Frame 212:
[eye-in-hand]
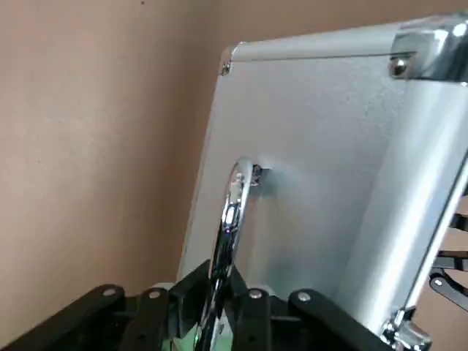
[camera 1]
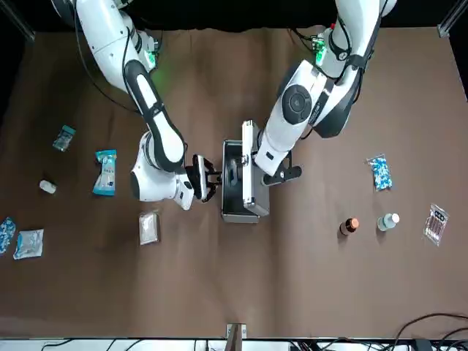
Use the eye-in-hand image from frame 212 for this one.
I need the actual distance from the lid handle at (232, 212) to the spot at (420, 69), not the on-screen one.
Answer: 8.8 centimetres
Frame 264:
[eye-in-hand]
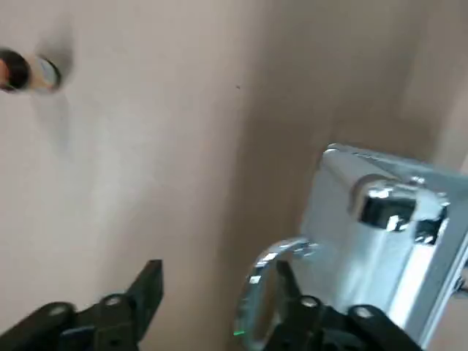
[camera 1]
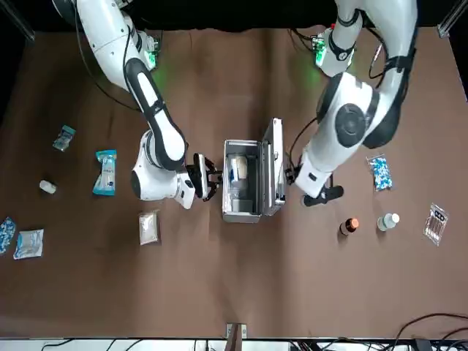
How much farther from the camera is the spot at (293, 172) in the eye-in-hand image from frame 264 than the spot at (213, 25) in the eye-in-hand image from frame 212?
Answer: 8.9 centimetres
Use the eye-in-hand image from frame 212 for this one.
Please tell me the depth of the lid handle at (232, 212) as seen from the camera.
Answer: 12.0 centimetres
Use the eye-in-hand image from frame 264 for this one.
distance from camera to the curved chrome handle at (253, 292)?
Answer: 21.8 centimetres
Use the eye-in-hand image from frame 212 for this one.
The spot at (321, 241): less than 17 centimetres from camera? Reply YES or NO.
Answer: YES
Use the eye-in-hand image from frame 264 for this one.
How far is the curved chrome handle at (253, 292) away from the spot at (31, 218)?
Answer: 36.9 centimetres
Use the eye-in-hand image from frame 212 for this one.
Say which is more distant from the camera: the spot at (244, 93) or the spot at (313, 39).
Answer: The spot at (244, 93)
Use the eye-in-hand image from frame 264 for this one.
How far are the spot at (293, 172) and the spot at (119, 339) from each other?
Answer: 35.7 centimetres
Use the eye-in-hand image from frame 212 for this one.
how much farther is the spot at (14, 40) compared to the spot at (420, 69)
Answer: 21.4 centimetres
